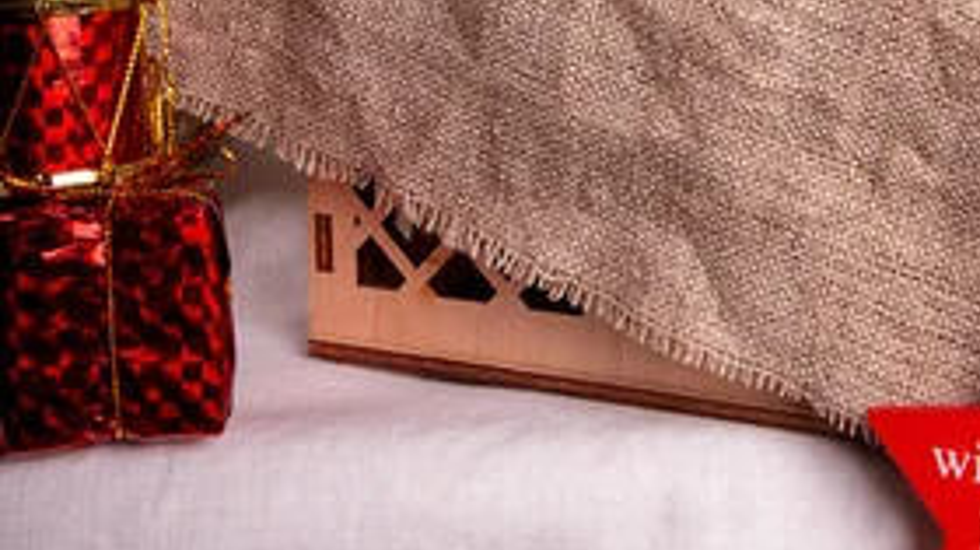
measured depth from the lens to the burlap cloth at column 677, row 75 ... 84 cm
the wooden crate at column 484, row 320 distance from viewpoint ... 88 cm
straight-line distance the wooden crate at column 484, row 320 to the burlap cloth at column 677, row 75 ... 9 cm
